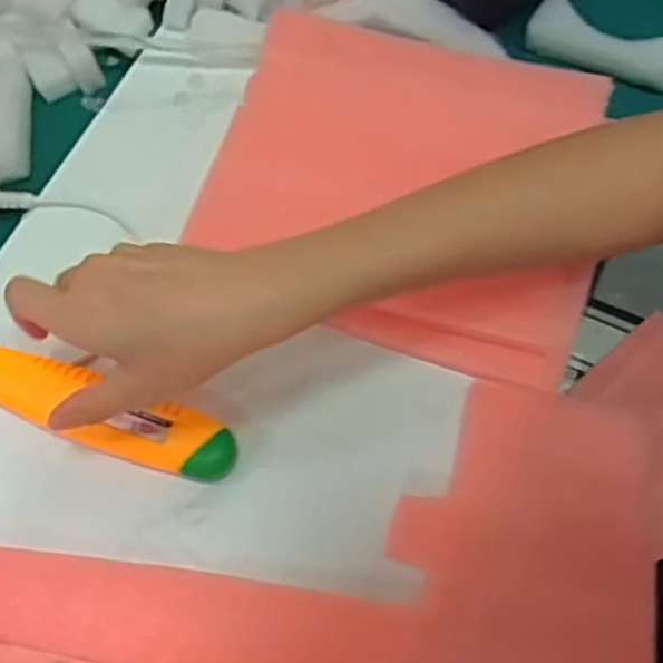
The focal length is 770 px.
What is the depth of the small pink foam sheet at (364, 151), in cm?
42.5
